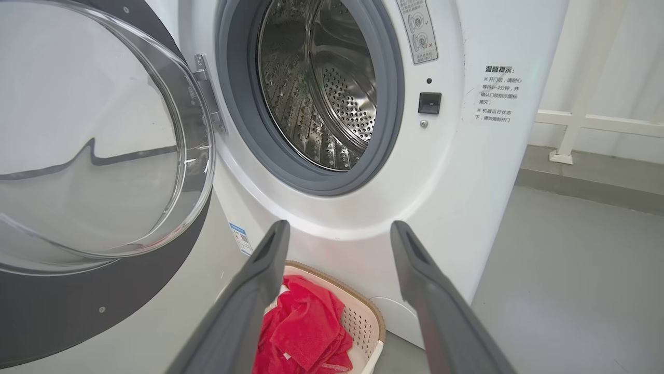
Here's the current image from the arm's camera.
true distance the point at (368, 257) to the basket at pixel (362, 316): 13 centimetres.
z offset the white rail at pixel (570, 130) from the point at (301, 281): 41 centimetres.
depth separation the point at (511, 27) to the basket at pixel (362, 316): 29 centimetres.
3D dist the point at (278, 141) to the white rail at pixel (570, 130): 111 centimetres.
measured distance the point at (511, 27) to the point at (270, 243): 26 centimetres.
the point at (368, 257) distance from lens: 45 centimetres.
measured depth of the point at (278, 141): 55 centimetres.
